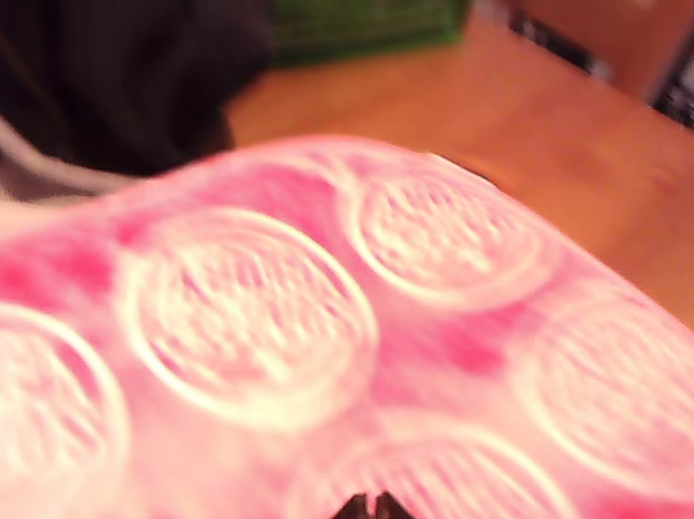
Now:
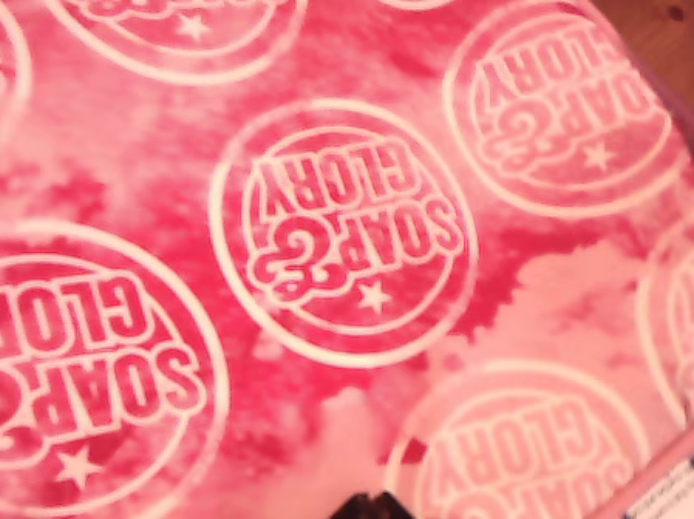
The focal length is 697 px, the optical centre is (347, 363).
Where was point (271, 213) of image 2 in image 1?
hidden
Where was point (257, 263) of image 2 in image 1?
out of view
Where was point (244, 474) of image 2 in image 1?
out of view
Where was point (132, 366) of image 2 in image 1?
out of view
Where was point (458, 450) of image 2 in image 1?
out of view
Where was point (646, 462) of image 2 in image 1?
out of view
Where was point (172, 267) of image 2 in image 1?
out of view
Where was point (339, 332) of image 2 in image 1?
out of view
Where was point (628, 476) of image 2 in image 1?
out of view
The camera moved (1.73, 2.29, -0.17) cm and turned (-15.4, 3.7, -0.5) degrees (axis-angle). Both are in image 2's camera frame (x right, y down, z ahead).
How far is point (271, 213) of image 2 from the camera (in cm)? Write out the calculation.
Same point in image 1: hidden, so can't triangulate
Depth ≈ 16.0 cm
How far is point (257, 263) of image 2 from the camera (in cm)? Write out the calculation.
Same point in image 1: out of view, so can't triangulate
Depth ≈ 15.5 cm
